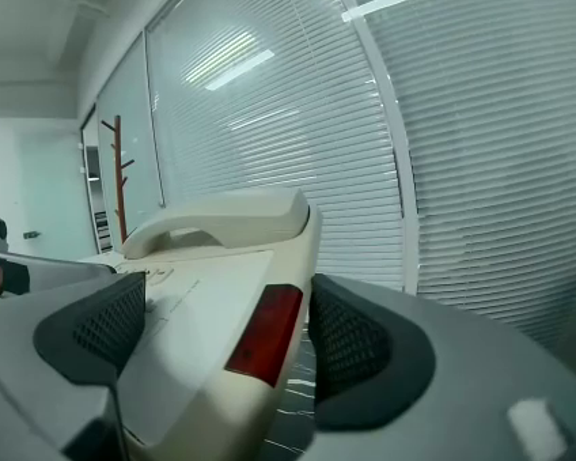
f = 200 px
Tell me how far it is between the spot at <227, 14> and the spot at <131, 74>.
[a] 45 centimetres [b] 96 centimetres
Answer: [b] 96 centimetres
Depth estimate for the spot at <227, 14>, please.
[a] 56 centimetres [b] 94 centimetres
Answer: [a] 56 centimetres
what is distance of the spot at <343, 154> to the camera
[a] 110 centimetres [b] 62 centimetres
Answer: [b] 62 centimetres
